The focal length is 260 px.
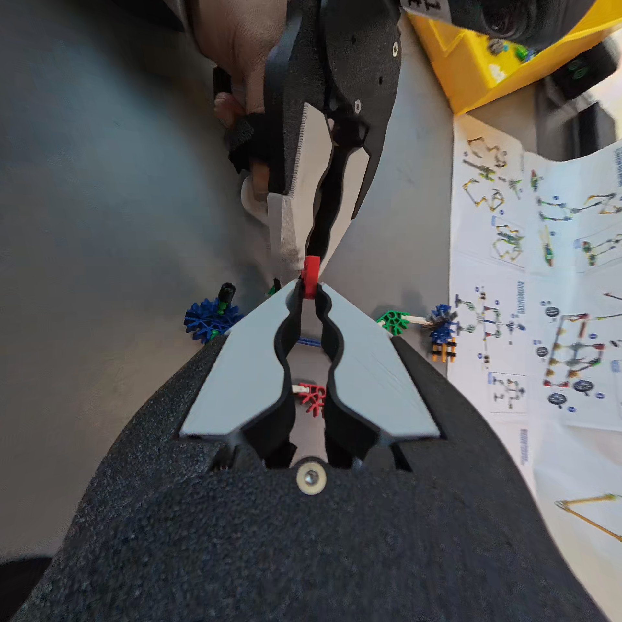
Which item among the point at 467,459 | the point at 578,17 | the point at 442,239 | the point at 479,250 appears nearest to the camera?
the point at 467,459

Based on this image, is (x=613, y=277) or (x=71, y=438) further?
(x=613, y=277)

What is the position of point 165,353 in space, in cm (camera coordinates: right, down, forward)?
(-9.8, 2.9, 17.6)

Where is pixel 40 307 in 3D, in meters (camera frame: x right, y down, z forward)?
(-0.159, -0.002, 0.153)

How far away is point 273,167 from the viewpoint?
12.8cm

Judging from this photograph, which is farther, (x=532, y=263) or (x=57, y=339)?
(x=532, y=263)

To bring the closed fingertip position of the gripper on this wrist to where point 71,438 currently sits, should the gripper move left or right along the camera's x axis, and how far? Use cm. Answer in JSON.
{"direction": "left", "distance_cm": 13.9}

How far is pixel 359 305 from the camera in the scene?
0.242 metres

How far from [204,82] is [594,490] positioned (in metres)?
0.542

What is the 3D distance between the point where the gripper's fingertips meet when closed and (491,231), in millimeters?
299

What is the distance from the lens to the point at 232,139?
13.8 cm

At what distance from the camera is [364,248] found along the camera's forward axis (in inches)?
9.87

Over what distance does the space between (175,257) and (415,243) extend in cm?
22.9

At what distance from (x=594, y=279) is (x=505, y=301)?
117 mm

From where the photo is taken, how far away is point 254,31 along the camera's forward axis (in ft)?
0.410

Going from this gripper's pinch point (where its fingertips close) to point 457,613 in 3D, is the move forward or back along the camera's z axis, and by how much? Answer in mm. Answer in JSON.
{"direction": "back", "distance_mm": 115}

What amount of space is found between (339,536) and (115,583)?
35mm

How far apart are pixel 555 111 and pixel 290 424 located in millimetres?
645

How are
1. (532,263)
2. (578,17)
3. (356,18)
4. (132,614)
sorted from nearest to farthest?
(132,614) < (578,17) < (356,18) < (532,263)

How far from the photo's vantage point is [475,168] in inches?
12.91

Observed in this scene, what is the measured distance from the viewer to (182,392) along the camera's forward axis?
2.91 inches

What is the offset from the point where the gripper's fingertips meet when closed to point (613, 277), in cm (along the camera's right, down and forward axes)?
(36.0, -2.5, 15.8)

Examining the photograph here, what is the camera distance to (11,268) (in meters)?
0.150

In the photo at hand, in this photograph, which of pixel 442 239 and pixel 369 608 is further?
pixel 442 239

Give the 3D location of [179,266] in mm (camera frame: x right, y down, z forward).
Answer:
(-93, -31, 185)

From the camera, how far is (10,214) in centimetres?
15.3

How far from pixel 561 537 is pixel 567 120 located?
0.609 meters
